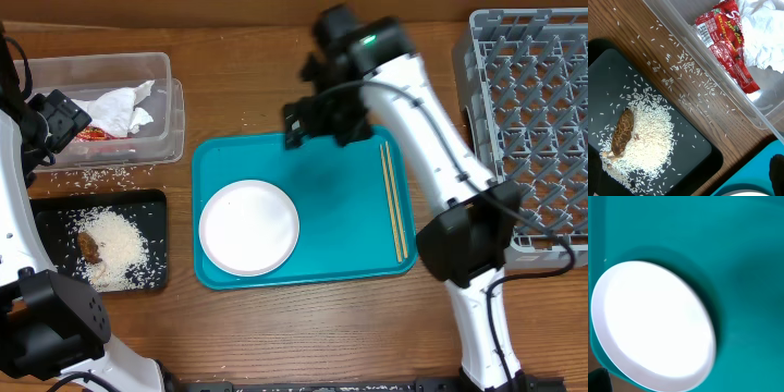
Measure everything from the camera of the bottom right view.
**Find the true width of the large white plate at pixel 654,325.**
19.6 cm

